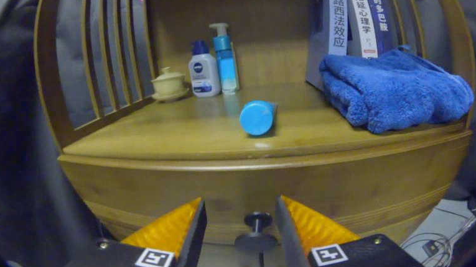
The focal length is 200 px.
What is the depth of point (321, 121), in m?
0.212
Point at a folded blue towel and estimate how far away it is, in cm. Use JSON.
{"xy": [394, 88], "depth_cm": 14.1}
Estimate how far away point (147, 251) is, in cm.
6.3
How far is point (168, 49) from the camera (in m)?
0.489
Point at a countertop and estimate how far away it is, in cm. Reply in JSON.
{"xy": [185, 131], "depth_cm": 23.3}
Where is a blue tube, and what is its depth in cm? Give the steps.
Pixel: (258, 117)
Endpoints: (239, 118), (274, 118)
Apparent size = 274 - 239 = 35 px
True size ≈ 3.3 cm
Distance from the camera = focal length × true size / apparent size = 200 × 3.3 / 35 = 18.9 cm
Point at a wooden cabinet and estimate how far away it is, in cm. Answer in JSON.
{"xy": [104, 184], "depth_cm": 19.4}
